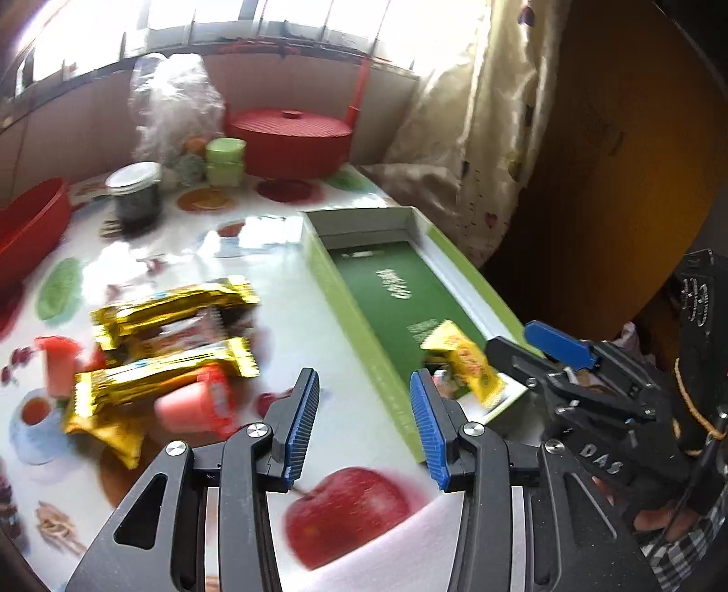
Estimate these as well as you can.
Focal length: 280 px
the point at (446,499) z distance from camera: 15.2cm.
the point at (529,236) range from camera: 80.8cm.
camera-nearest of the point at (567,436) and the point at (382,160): The point at (567,436).
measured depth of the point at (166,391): 13.9cm.
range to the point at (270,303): 23.0cm.
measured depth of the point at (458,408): 8.8cm.
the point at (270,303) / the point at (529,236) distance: 90.0cm.
